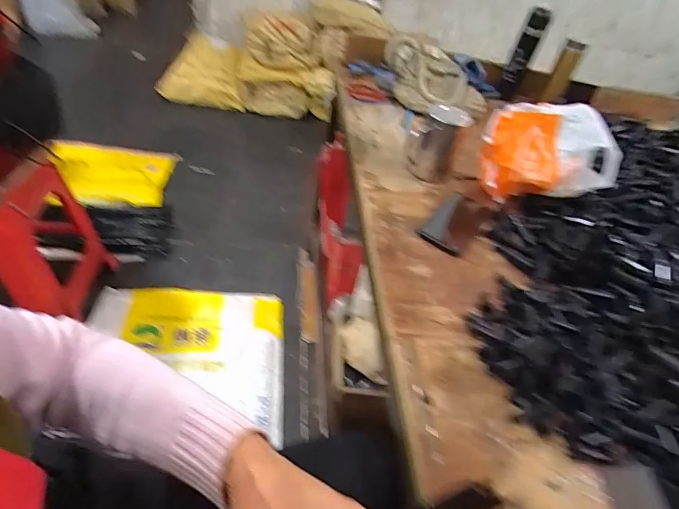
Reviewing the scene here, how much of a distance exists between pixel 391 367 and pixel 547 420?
0.168m

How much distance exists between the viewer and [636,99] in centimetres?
111.9

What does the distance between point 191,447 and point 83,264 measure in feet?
4.043

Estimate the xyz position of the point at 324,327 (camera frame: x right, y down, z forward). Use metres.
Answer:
(-0.045, 0.211, 1.112)

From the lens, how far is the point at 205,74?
7.314ft

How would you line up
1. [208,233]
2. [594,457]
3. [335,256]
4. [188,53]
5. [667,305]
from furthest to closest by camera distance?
[188,53]
[208,233]
[335,256]
[667,305]
[594,457]

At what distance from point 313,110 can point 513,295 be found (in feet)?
6.521

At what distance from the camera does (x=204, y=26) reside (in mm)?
2302

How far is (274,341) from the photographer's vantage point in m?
1.212

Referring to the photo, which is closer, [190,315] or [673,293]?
[673,293]

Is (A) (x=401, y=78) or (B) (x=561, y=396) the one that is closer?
(B) (x=561, y=396)

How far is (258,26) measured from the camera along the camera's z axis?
6.663 ft

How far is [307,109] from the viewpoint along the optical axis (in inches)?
89.90

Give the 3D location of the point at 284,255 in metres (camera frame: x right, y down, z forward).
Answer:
(-0.219, 0.002, 1.519)

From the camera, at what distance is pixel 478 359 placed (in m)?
0.436

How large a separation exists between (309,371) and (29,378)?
934 millimetres

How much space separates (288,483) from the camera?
242 millimetres

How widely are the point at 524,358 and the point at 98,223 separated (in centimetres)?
144.4

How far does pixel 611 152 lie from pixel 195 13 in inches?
98.68

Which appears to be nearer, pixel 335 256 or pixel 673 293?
pixel 673 293

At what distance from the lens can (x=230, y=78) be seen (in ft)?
7.156

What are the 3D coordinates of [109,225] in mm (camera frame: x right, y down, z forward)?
(-820, -102, 1396)

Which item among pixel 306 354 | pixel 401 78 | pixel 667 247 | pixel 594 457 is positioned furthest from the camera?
pixel 306 354
